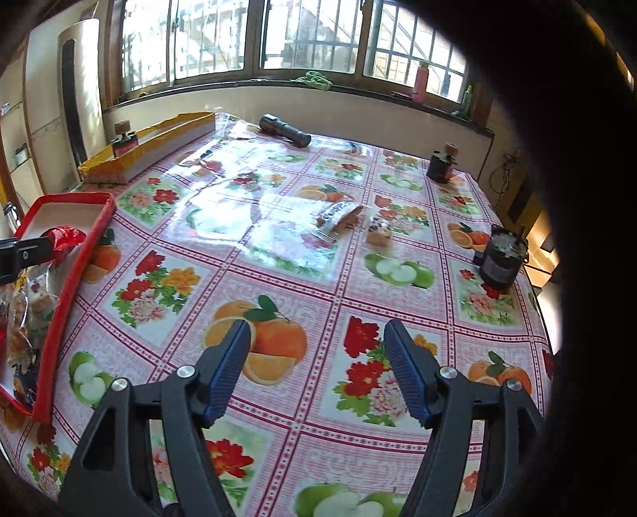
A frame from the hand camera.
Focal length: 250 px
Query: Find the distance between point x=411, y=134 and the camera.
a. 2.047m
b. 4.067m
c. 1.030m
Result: c
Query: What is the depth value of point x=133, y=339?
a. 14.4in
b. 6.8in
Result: b
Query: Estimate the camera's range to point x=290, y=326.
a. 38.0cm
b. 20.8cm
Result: b
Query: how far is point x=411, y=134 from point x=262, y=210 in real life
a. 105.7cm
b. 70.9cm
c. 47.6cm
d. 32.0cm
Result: a
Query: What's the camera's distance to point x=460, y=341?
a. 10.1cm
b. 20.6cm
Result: b
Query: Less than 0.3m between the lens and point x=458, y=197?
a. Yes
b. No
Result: b
